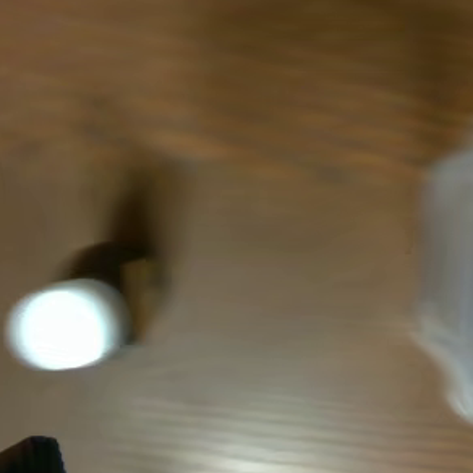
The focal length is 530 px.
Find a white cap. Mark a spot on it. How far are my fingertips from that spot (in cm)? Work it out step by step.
Where the fingertips would meet: at (300, 461), depth ≈ 9.5 cm
White cap: at (68, 319), depth ≈ 18.2 cm
Forward = object depth - fingertip depth = 18.2 - 9.5 = 8.7 cm
Right of the fingertips ≈ -8.1 cm
Down from the fingertips ≈ -1.8 cm
Total distance = √(forward² + right² + down²) = √(8.7² + (-8.1)² + (-1.8)²) = 12.0 cm
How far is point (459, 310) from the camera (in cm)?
31.5
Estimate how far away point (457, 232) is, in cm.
31.0
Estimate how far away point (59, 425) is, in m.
0.298
